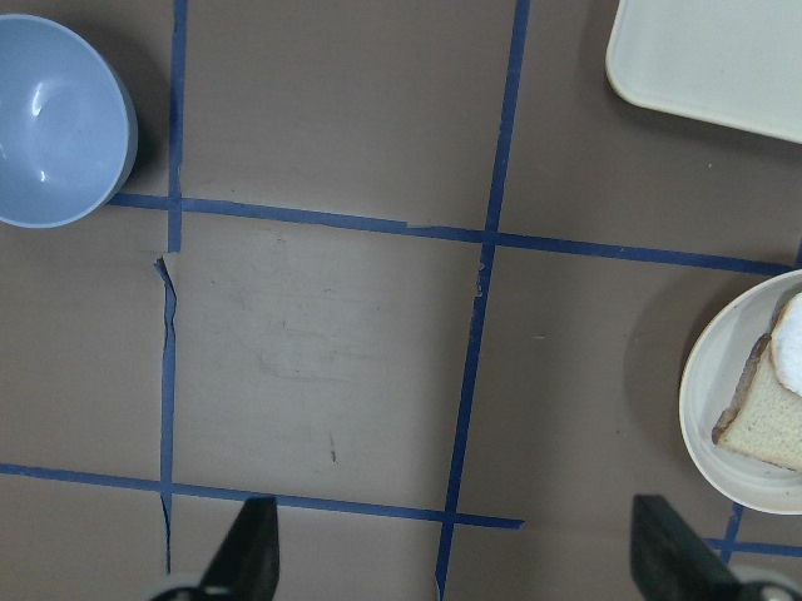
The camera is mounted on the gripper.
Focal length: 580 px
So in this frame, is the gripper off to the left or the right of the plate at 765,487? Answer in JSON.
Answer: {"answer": "left"}
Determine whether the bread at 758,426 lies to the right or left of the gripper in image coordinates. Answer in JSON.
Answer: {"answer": "right"}
